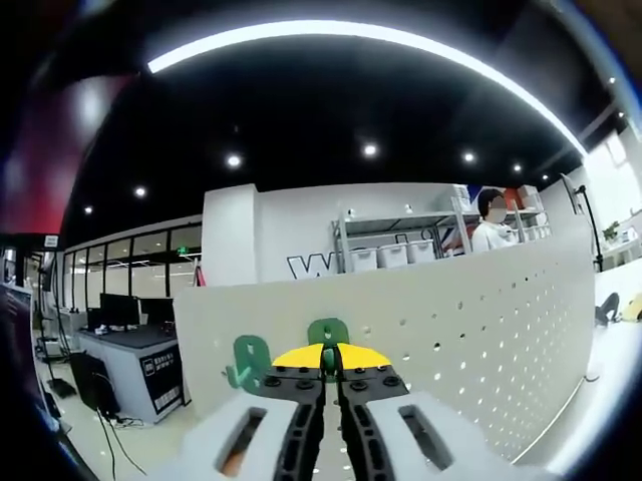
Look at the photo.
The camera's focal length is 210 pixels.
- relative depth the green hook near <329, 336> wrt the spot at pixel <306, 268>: -2.45 m
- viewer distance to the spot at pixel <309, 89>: 1.78 m
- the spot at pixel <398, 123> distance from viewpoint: 2.25 m
